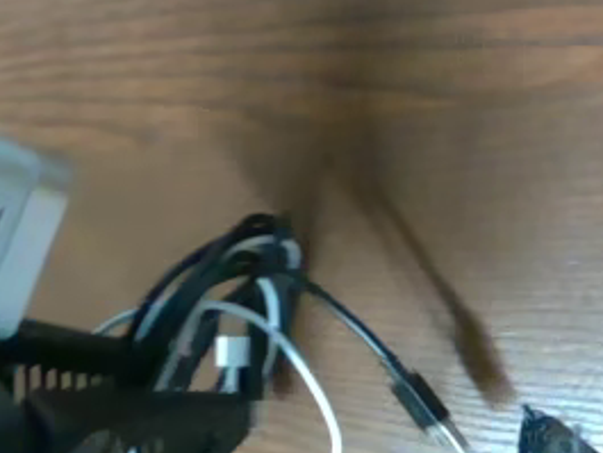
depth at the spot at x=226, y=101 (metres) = 0.369
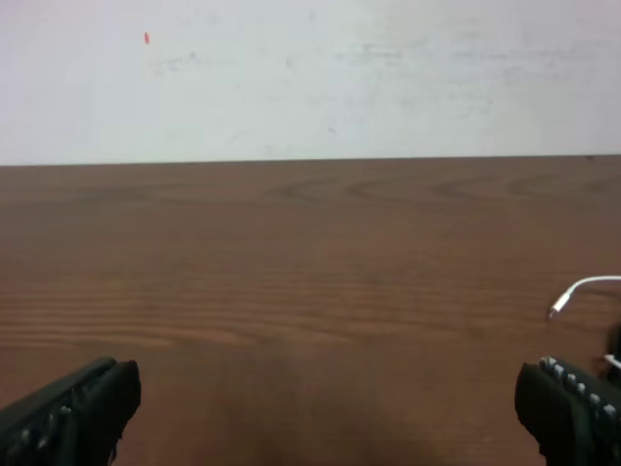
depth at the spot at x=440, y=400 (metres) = 0.271
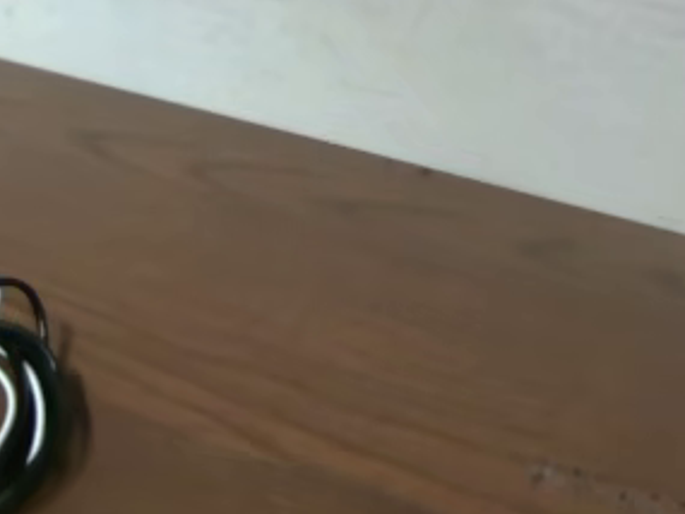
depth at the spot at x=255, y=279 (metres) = 0.448
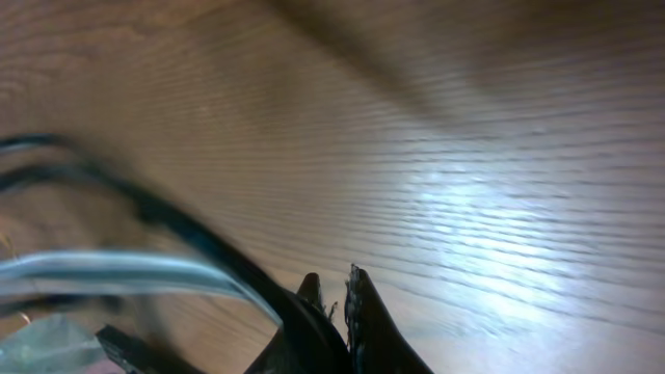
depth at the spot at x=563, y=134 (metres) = 0.126
